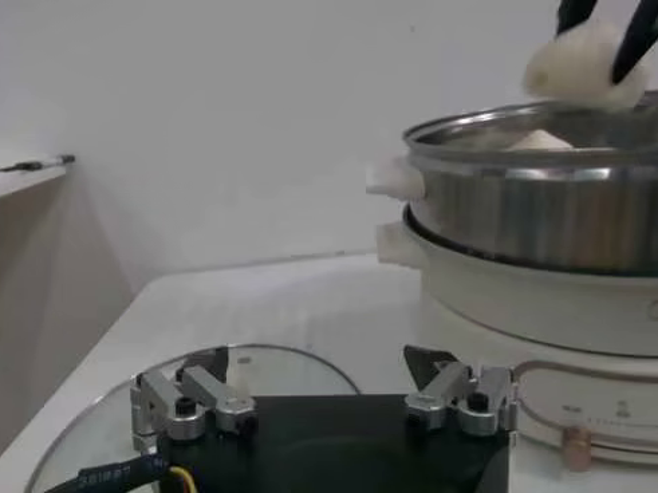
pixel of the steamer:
column 572, row 216
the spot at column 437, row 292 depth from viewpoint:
14.6 inches.
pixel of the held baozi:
column 582, row 64
